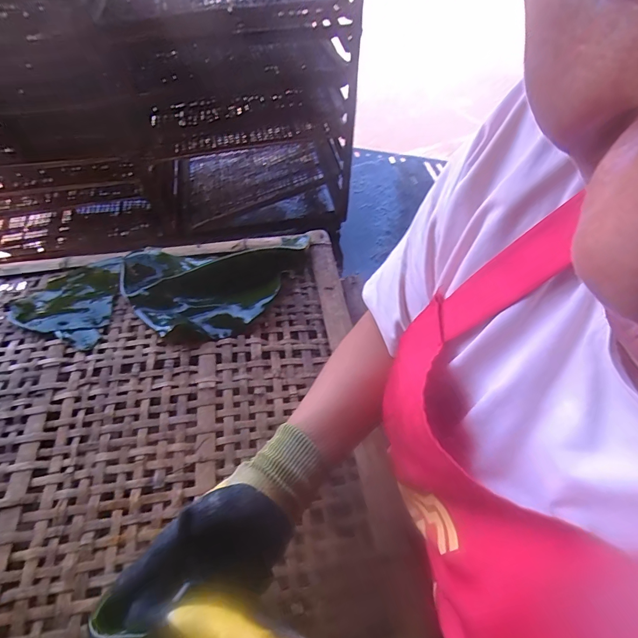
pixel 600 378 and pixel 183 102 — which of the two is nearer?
pixel 600 378

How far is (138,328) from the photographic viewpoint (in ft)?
1.778

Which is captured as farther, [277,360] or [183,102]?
[183,102]

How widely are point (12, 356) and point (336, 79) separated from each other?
4.165 ft

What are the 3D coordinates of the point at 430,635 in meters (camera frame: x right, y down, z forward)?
(0.104, 0.296, 0.356)

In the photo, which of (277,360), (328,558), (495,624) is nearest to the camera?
(495,624)

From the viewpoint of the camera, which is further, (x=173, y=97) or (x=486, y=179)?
(x=173, y=97)

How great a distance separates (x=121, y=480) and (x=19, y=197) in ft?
5.152

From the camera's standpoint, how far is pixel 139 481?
1.368 ft

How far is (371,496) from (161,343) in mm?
336

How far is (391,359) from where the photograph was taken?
0.383m

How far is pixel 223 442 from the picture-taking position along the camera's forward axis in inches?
17.66

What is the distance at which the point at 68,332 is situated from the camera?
1.730 ft

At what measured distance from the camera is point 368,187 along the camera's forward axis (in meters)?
2.095

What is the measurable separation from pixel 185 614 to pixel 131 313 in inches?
16.54

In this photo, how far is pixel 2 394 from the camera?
47.2cm

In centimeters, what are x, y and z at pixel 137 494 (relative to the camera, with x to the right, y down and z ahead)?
(-19.8, 19.1, 40.9)

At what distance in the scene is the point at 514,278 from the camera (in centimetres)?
21.6

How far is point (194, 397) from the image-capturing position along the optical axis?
1.569 ft

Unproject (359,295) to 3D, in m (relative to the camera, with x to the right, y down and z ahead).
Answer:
(0.064, -0.037, 0.616)

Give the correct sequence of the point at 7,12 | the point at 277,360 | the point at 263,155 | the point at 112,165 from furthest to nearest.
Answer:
1. the point at 263,155
2. the point at 112,165
3. the point at 7,12
4. the point at 277,360

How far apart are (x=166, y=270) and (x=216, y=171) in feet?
4.752

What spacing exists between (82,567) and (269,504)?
0.224 meters
